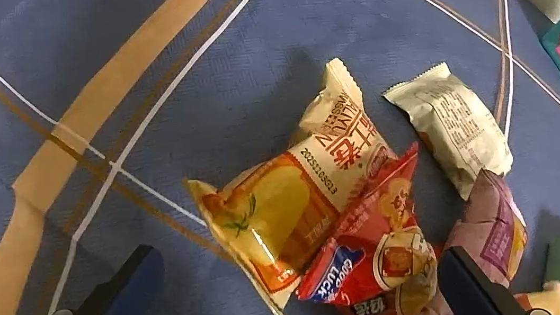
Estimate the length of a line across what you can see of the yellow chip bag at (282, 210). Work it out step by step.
Actual size ≈ 7.7 cm
Endpoints: (229, 255), (377, 132)
Apparent size = √((377 - 229)² + (255 - 132)²) = 192 px
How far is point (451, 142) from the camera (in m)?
0.17
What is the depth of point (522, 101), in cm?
21.7
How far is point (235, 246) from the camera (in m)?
0.11
